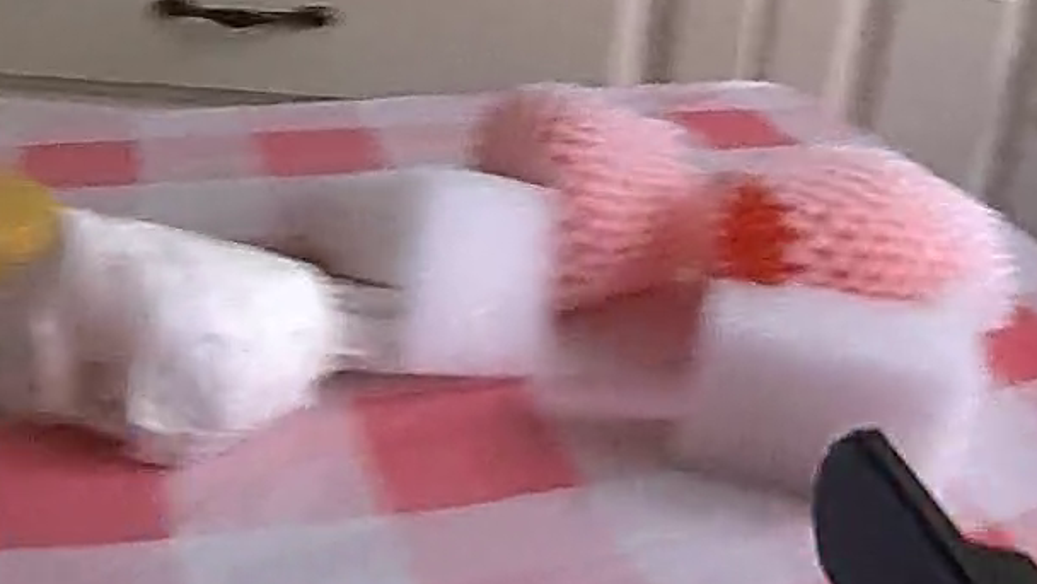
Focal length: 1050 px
Sorting the image centre and the white tissue wad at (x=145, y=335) by x descending, which comes first, the centre or the object? Answer: the centre
Which way, left or right, should the white tissue wad be pushed, as seen from the camera, to bring it to the middle of the picture? Answer: right
